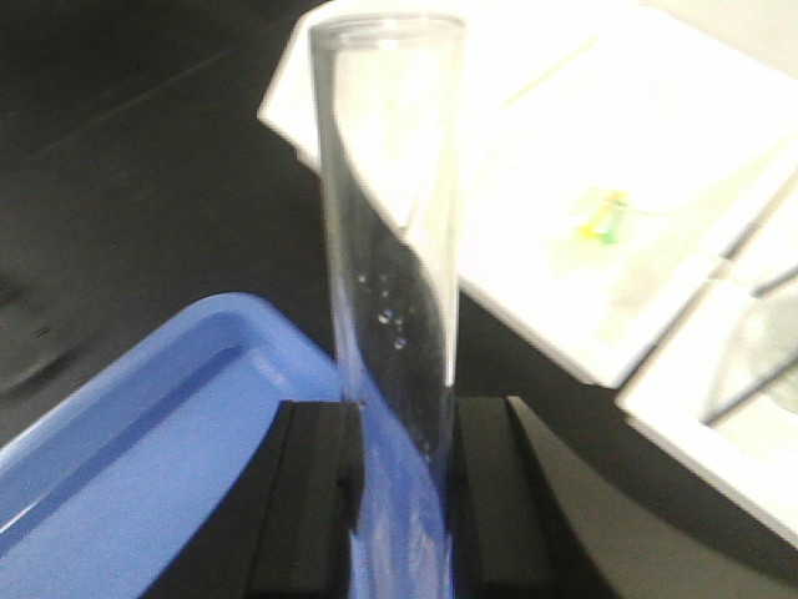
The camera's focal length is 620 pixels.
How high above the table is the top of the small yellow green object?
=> 30 millimeters
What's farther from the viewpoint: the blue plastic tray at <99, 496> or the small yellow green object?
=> the small yellow green object
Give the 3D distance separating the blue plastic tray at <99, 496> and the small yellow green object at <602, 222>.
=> 368 millimeters
